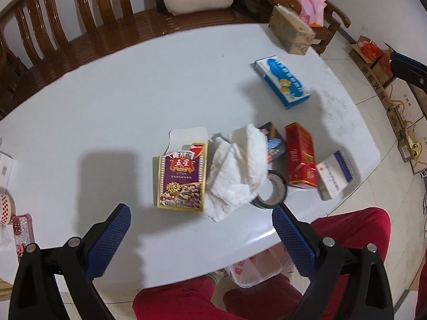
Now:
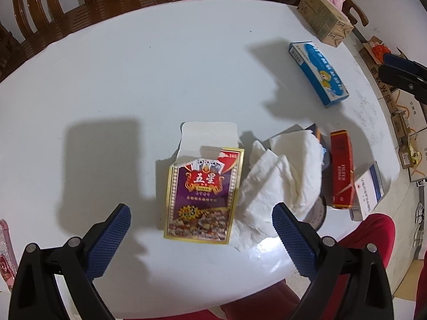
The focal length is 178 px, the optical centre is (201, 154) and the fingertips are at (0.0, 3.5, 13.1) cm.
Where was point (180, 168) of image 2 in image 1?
[166, 157]
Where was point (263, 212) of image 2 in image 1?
[225, 185]
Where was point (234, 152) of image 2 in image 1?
[200, 144]
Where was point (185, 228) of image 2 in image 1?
[171, 199]
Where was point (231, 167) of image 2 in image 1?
[199, 154]
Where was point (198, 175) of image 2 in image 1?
[178, 161]
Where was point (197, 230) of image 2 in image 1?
[179, 200]
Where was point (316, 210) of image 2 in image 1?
[279, 189]
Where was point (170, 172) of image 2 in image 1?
[160, 160]
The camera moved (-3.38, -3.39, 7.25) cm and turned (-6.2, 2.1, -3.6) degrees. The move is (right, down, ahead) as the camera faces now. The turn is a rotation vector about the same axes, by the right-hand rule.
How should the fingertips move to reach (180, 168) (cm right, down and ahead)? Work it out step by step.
In image 1: (166, 157)
Lens distortion: small
With the camera's turn undone = (166, 157) rotated by (6.2, -2.1, 3.6) degrees = (159, 135)
Shift in y = 135 - 168 = -33 px
Pixels from centre = 135 - 154 = -19 px
Depth = (focal length × move down - pixels from centre × move ahead) / shift = (178 × (-3.39) - (-19) × 7.25) / (-33) = (-603.42 - (-137.75)) / (-33) = -465.67 / (-33) = 14.1 cm
Right of the camera = (x - centre x) × depth / focal length = (180 - 201) × 14.1 / 178 = -1.7 cm
Down from the camera = (y - centre y) × depth / focal length = (168 - 154) × 14.1 / 178 = 1.1 cm
Offset = (right, down, depth) - fingertips = (-1.7, 1.1, 14.1) - (0.0, 3.5, 13.1) = (-1.7, -2.4, 1.0) cm
Between the fingers? no
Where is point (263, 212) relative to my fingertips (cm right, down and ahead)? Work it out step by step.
In image 1: (225, 185)
Lens distortion: too large to triangulate
Depth ≈ 14.0 cm
Right of the camera ≈ 5.3 cm
Down from the camera ≈ 5.0 cm
Offset = (right, down, depth) - fingertips = (5.3, 5.0, 14.0) - (0.0, 3.5, 13.1) = (5.3, 1.5, 0.9) cm
Between the fingers? no
